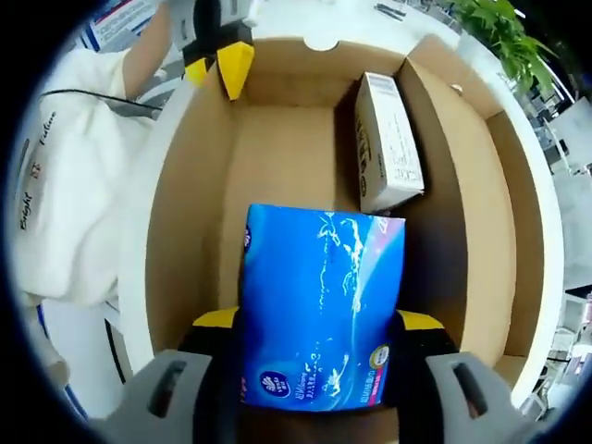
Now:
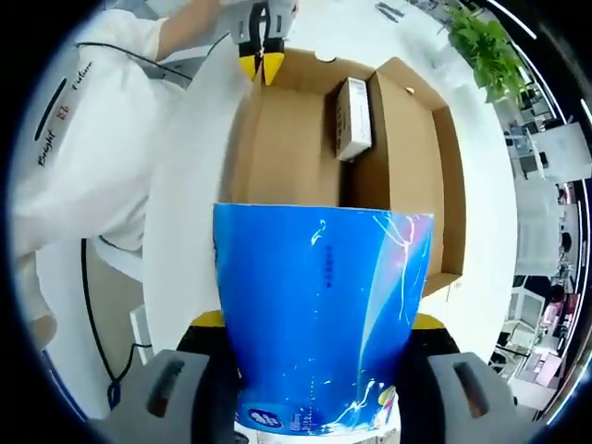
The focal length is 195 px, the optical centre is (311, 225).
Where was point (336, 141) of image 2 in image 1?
[358, 181]
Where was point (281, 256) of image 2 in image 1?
moved
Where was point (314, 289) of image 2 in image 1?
moved
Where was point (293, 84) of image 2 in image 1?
[280, 95]
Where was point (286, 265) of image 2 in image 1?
moved
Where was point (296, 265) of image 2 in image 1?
moved
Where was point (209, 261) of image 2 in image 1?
hidden
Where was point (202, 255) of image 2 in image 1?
hidden
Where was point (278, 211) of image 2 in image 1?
moved
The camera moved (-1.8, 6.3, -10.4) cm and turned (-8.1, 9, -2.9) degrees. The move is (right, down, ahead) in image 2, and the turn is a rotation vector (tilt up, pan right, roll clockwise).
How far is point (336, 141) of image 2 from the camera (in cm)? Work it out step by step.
In image 1: (358, 181)
Lens distortion: too large to triangulate
Estimated depth ≈ 27.2 cm
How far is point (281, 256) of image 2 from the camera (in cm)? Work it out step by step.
In image 1: it moved, so can't triangulate
Estimated depth ≈ 7.0 cm
